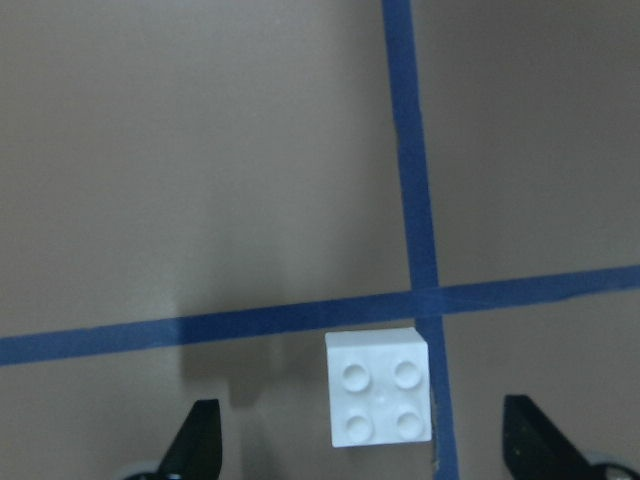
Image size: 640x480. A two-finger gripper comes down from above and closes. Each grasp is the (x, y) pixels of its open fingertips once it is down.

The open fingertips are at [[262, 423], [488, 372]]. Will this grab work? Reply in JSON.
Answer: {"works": true}

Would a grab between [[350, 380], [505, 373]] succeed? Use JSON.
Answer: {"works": false, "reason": "finger_hits_object"}

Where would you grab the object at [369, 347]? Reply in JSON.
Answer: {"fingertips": [[294, 383], [450, 374]]}

